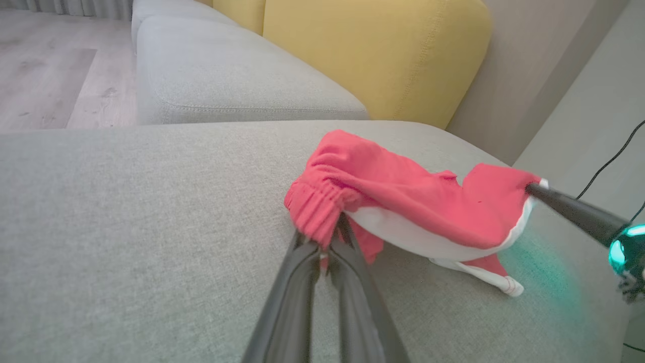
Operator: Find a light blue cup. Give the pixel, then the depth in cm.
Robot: light blue cup not found
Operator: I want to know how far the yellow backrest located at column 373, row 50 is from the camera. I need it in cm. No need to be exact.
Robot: 73 centimetres
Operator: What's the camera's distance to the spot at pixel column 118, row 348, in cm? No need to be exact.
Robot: 12 centimetres
